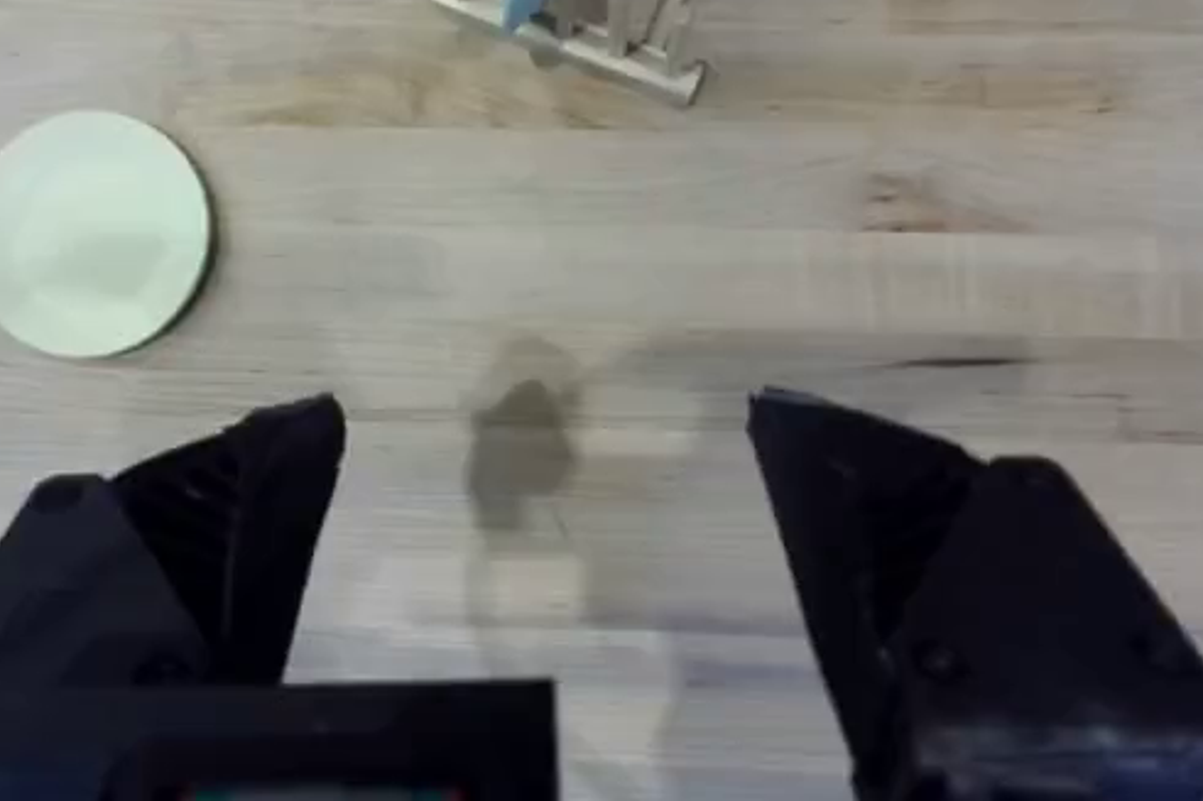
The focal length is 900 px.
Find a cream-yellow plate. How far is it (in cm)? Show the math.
Location: (91, 226)
Endpoints: (88, 113), (88, 356)
Span in the image = 356 − 113 = 243 px
Physical span ≈ 11.4 cm
Depth = focal length × physical span ÷ span in the image = 900 × 11.4 ÷ 243 = 42.2 cm
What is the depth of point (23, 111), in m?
0.427
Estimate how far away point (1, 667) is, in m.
0.109
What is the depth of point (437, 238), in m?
0.413
